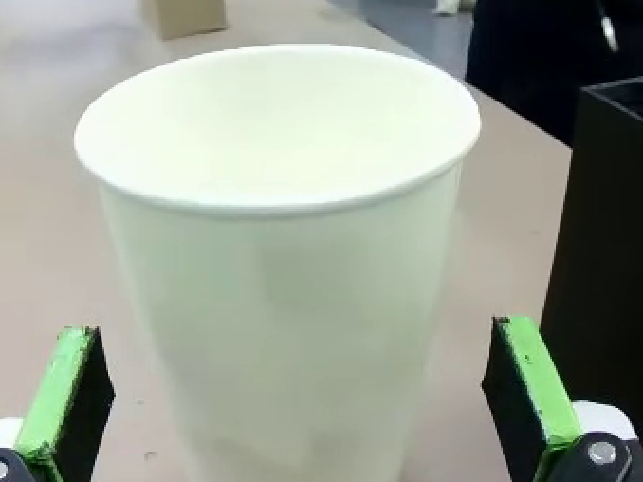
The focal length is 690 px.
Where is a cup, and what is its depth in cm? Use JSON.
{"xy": [279, 283], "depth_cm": 12.3}
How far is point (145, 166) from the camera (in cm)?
17.0
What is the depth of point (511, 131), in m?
0.51
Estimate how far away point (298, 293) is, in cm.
12.5
